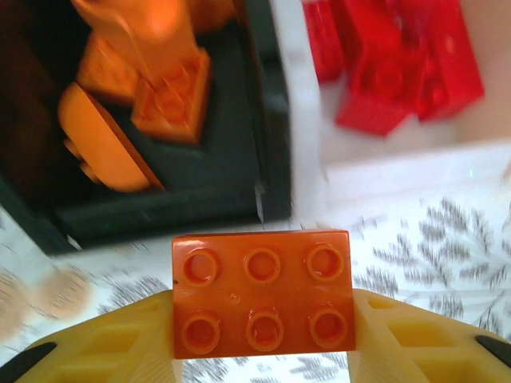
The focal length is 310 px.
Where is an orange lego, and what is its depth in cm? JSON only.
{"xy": [265, 293], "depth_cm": 8.0}
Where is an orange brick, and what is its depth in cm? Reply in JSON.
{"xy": [105, 75], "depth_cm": 17.1}
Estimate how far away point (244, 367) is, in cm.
16.8
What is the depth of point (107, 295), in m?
0.175
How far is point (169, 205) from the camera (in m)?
0.137
